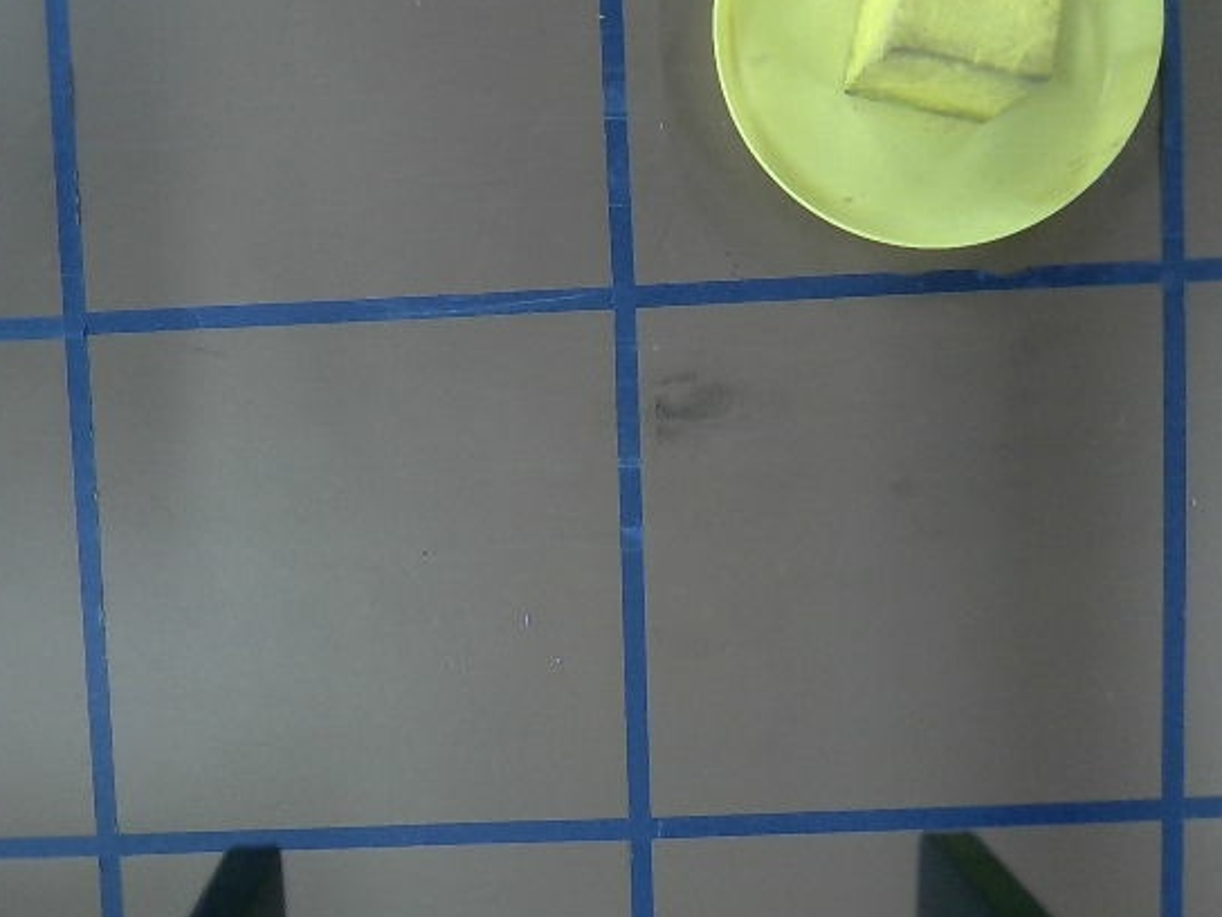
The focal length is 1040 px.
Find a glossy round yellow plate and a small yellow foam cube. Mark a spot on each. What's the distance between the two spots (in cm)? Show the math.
Glossy round yellow plate: at (901, 174), depth: about 43.9 cm
Small yellow foam cube: at (955, 37), depth: about 38.1 cm
Offset in the image plane: about 3.4 cm
Depth offset = 43.9 - 38.1 = 5.8 cm
Distance = sqrt(offset in the image plane^2 + depth offset^2) = sqrt(3.4^2 + 5.8^2) = 6.7 cm
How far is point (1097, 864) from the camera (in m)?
0.47
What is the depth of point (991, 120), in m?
0.44
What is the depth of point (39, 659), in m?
0.47
